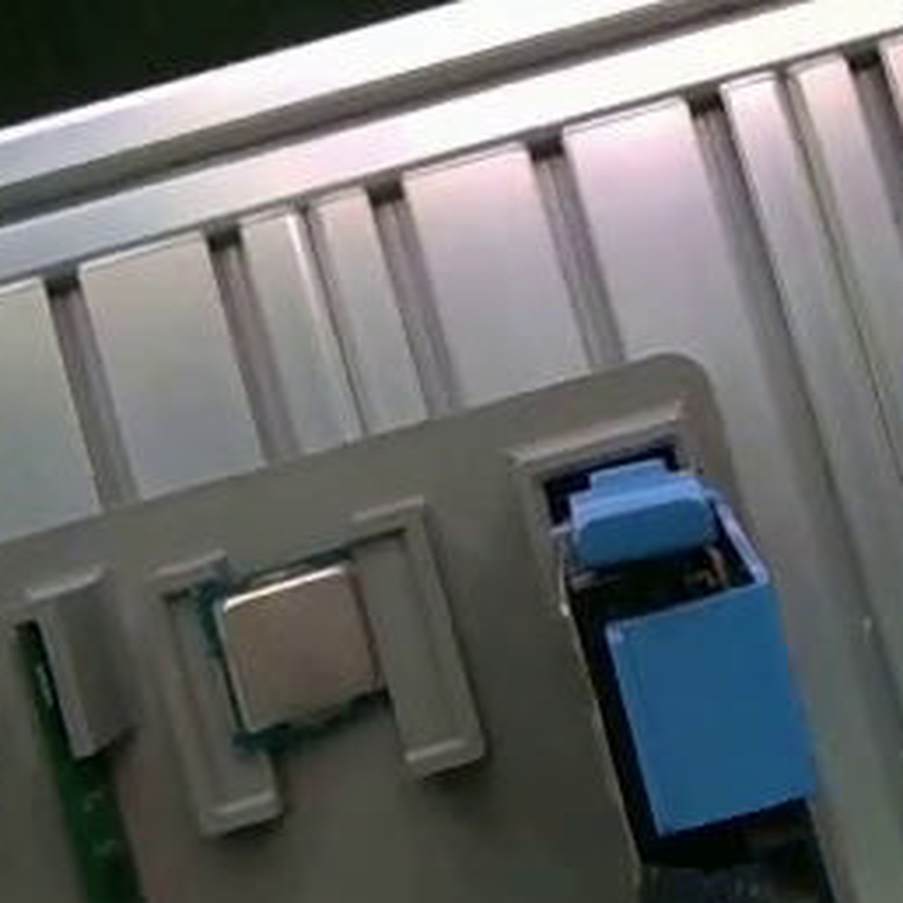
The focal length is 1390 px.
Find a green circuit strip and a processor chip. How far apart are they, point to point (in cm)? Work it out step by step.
Green circuit strip: at (96, 869), depth ≈ 29.1 cm
Processor chip: at (285, 645), depth ≈ 30.4 cm
Gap across the image ≈ 5.8 cm
Depth gap = 30.4 - 29.1 = 1.3 cm
Distance = √(gap across the image² + depth gap²) = √(5.8² + 1.3²) = 5.9 cm
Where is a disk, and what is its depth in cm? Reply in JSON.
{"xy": [684, 687], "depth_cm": 16.6}
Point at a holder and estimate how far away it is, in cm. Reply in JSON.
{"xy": [446, 869], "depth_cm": 31.1}
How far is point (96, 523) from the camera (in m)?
0.315
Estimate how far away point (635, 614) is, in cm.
16.8
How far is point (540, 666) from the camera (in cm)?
31.4
